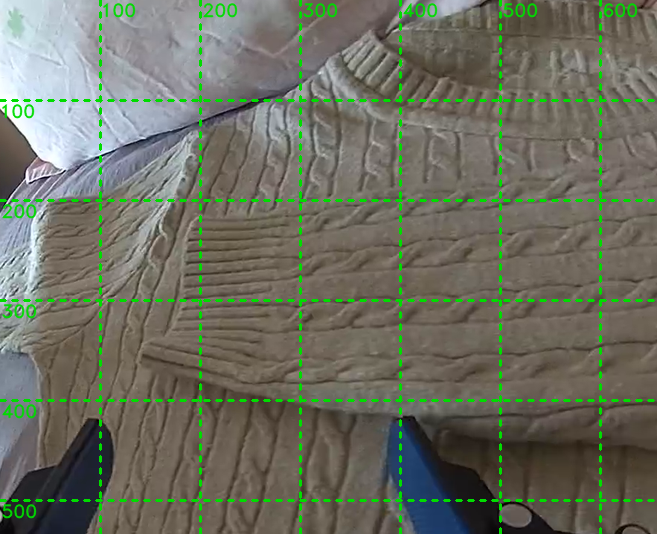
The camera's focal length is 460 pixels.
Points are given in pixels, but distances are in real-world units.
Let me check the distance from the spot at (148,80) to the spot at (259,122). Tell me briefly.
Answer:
They're about 0.082 meters apart.
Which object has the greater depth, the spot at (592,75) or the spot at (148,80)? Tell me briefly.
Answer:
The spot at (148,80) lies farther out.
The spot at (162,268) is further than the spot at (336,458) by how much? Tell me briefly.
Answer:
It's 0.093 meters deeper.
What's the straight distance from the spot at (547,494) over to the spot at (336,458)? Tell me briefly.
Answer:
roughly 0.062 meters
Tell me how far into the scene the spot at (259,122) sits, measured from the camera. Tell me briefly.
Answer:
0.252 meters.
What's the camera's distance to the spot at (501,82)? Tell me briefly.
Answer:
Maybe 0.188 meters.
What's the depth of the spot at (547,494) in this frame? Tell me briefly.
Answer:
Its depth is about 0.096 meters.
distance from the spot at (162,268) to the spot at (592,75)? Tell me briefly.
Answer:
Best guess: 0.225 meters.
